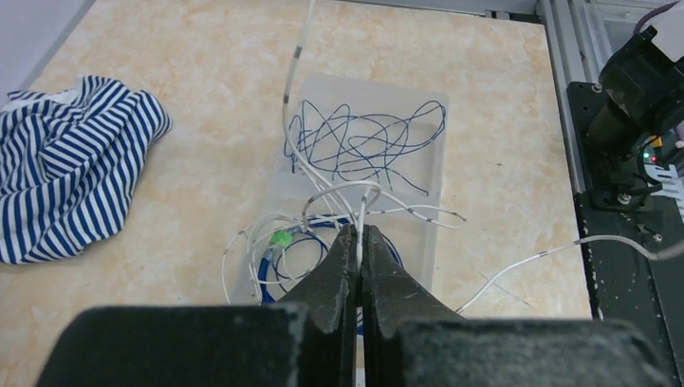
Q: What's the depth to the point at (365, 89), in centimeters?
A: Approximately 55cm.
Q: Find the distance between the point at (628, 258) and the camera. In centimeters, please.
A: I'd estimate 43cm.
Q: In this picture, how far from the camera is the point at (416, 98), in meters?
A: Somewhere near 0.54m.
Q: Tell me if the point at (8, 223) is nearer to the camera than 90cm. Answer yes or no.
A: Yes
